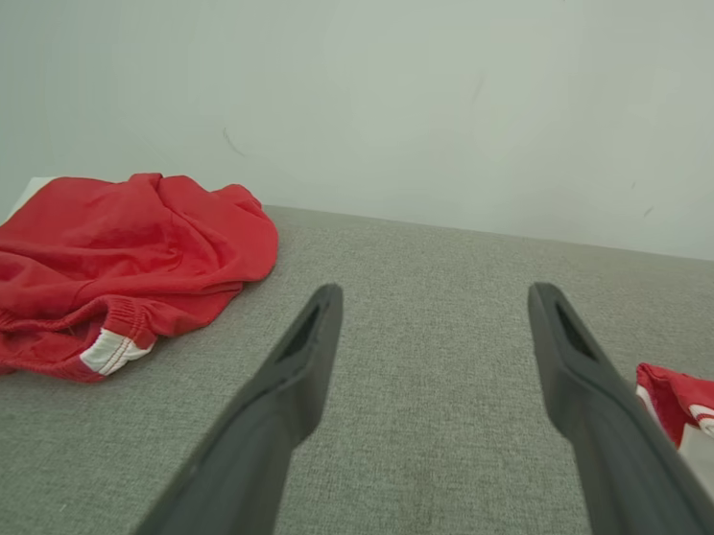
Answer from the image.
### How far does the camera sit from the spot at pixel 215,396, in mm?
Around 244 millimetres

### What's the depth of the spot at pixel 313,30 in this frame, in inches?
Around 22.2 inches

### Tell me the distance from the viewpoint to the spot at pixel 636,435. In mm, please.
Around 61 millimetres

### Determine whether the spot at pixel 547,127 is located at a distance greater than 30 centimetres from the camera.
Yep

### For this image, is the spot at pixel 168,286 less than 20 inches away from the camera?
Yep

